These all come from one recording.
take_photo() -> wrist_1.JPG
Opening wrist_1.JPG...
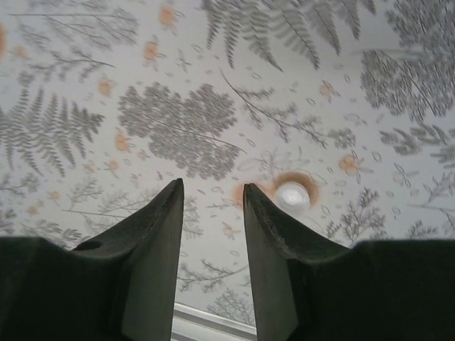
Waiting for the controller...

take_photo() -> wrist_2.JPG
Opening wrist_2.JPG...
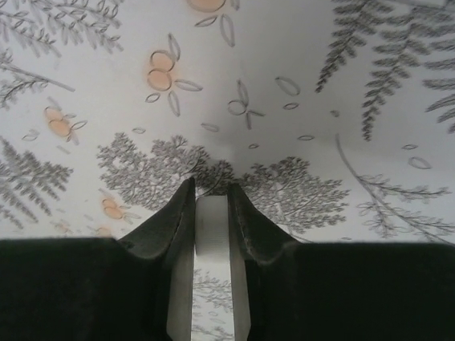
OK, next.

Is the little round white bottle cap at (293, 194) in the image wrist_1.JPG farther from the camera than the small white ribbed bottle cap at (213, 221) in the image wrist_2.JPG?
Yes
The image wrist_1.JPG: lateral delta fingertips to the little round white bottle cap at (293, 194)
0.070 m to the right
